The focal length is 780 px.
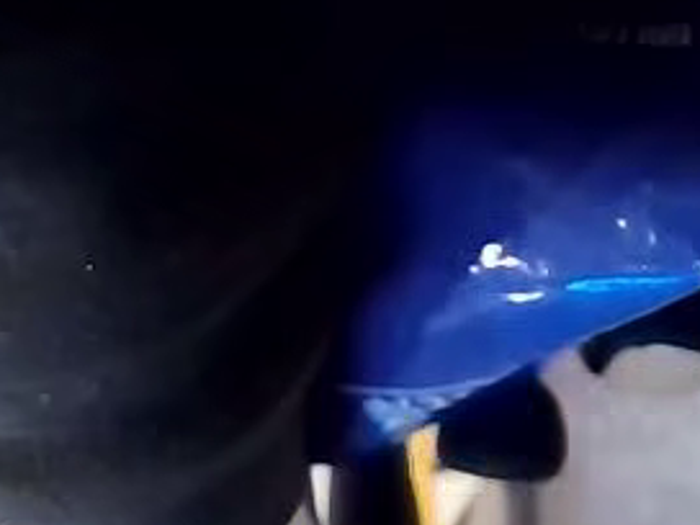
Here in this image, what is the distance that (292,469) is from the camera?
0.284ft

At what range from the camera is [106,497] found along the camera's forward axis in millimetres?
72

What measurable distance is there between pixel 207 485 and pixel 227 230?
27 mm

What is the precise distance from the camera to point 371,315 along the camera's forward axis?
0.09 meters

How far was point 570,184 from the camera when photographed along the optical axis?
0.08 metres

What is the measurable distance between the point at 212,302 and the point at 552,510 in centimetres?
47.3

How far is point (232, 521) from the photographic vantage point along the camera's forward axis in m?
0.08

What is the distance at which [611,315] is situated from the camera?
0.08 meters

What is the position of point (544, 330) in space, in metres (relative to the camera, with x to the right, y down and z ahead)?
(0.021, 0.007, 0.082)

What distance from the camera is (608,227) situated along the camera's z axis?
7.7 centimetres

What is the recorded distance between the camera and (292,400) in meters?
0.08

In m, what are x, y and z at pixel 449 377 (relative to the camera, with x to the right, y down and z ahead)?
(0.011, 0.013, 0.088)

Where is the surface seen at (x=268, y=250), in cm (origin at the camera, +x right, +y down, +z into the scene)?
(-0.7, -0.1, 7.0)

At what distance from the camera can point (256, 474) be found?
0.08 metres
